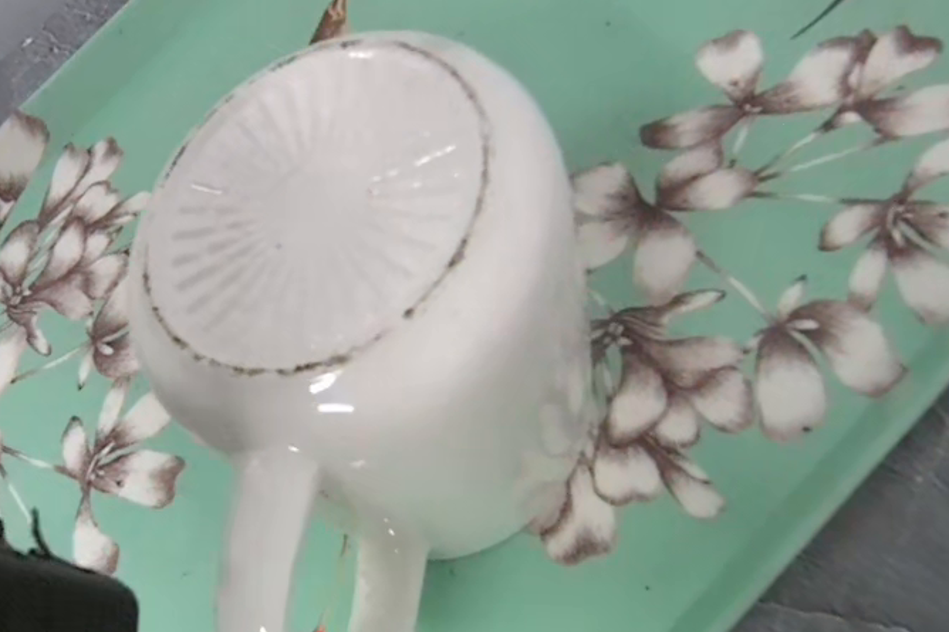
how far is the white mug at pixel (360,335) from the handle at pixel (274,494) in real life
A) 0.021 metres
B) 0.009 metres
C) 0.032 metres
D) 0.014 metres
C) 0.032 metres
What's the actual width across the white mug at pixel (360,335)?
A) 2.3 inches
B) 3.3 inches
B) 3.3 inches
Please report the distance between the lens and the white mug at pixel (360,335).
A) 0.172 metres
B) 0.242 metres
A) 0.172 metres
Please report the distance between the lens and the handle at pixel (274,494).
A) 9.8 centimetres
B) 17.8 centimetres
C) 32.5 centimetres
B) 17.8 centimetres
